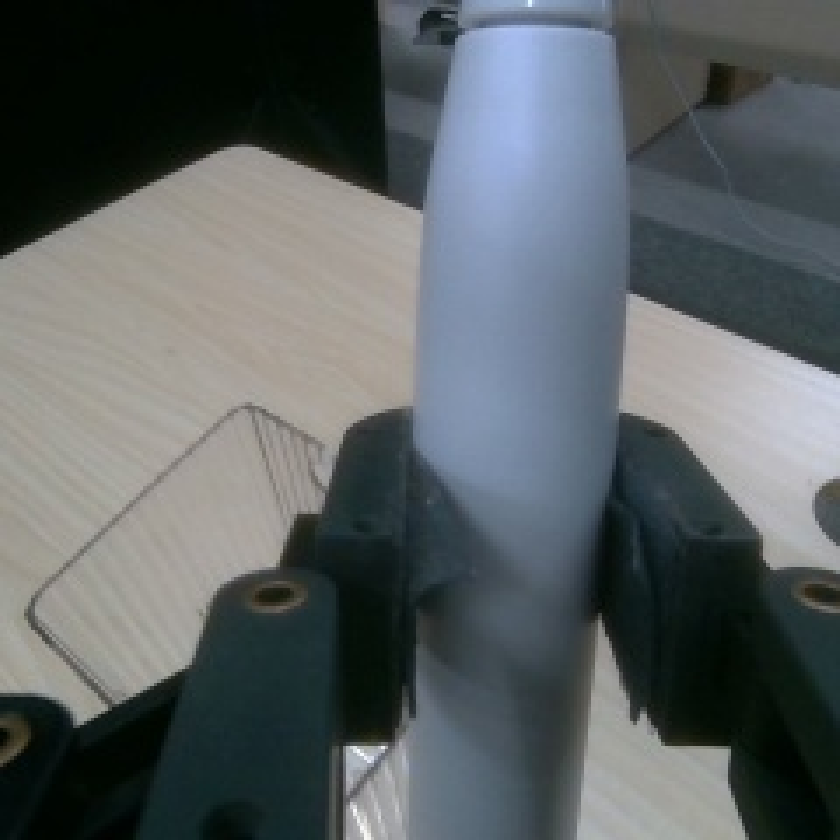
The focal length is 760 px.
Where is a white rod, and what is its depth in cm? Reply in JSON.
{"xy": [530, 201], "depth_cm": 7.8}
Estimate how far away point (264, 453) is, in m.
0.388
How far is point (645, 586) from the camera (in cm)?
7.8
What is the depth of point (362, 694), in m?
0.073
